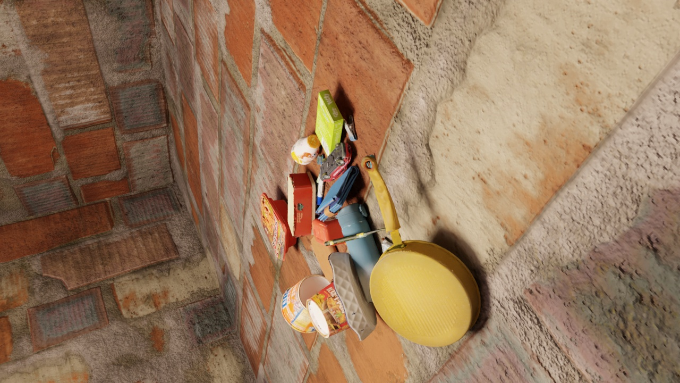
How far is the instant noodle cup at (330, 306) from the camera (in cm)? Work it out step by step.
Endpoints: (320, 290), (337, 333)
Actual size ≈ 12.0 cm
Size in the image = √((337 − 320)² + (333 − 290)²) = 46 px
Focal length ≈ 490 px
Distance = focal length × actual size ÷ size in the image = 490 × 12.0 ÷ 46 = 127.8 cm
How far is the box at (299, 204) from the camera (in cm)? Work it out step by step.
Endpoints: (301, 173), (301, 236)
Actual size ≈ 17.2 cm
Size in the image = 236 − 173 = 63 px
Distance = focal length × actual size ÷ size in the image = 490 × 17.2 ÷ 63 = 133.8 cm
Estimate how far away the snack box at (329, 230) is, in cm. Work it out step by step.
Endpoints: (312, 234), (339, 224)
Actual size ≈ 7.0 cm
Size in the image = √((339 − 312)² + (234 − 224)²) = 29 px
Distance = focal length × actual size ÷ size in the image = 490 × 7.0 ÷ 29 = 118.3 cm
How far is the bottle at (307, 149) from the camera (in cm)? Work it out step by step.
Endpoints: (305, 136), (305, 165)
Actual size ≈ 7.1 cm
Size in the image = 165 − 136 = 29 px
Distance = focal length × actual size ÷ size in the image = 490 × 7.1 ÷ 29 = 120.0 cm
